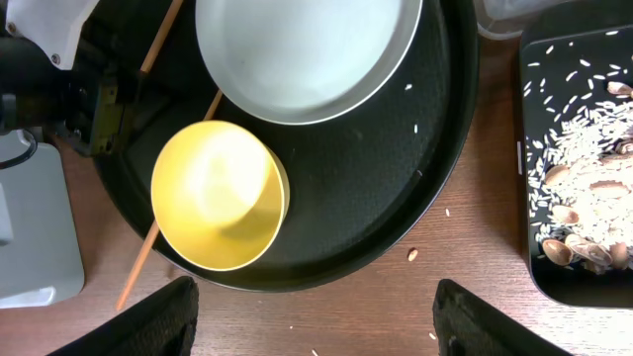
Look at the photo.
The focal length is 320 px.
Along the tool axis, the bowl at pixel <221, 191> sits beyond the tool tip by 19.7 centimeters.
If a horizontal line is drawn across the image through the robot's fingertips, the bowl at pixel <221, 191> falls above it.
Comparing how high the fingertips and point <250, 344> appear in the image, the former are higher.
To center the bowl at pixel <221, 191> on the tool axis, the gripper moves 8.9 centimeters to the left and 6.7 centimeters down.
